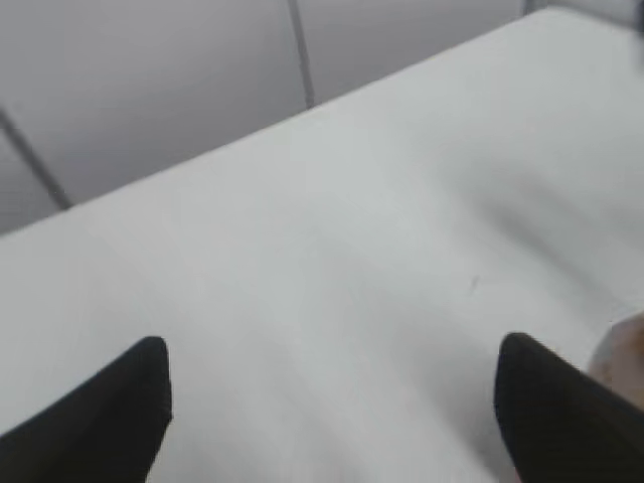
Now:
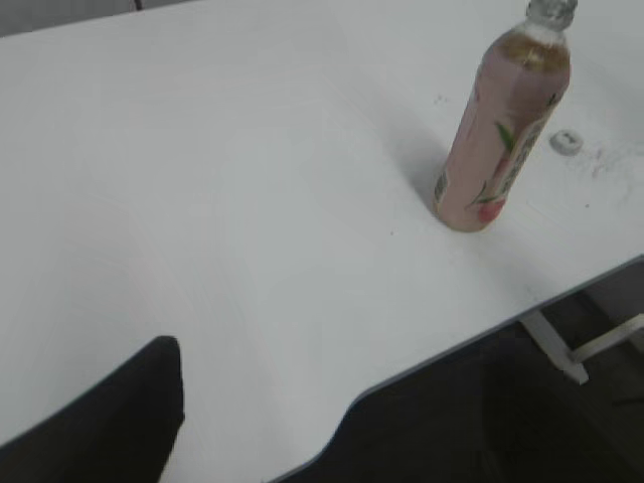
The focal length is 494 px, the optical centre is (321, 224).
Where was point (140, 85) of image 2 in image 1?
[42, 347]
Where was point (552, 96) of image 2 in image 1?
out of view
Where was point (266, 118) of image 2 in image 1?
[230, 382]
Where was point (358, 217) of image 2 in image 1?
out of view
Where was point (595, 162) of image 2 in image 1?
out of view
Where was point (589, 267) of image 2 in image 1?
out of view
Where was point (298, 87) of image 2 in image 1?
[275, 306]
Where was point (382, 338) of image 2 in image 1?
out of view
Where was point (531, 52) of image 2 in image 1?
out of view
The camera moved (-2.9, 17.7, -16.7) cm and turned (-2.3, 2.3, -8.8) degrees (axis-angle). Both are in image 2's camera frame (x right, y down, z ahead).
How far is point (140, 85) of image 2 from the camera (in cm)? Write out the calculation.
Match in image 1: (42, 347)
Lens distortion: small
With the camera's turn undone = (42, 347) rotated by (2.3, -2.3, 8.8) degrees = (3, 283)
Disparity in y = 283 - 85 = 198 px
Pixels from centre = 283 - 224 = 59 px
Depth = (focal length * move down - pixels from centre * move ahead) / disparity = (494 * 17.7 - 59 * (-16.7)) / 198 = (8743.8 - (-985.3)) / 198 = 9729.1 / 198 = 49.1 cm
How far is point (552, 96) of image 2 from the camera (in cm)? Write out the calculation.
Match in image 1: out of view, so can't triangulate
Depth by eye ~ 31.5 cm
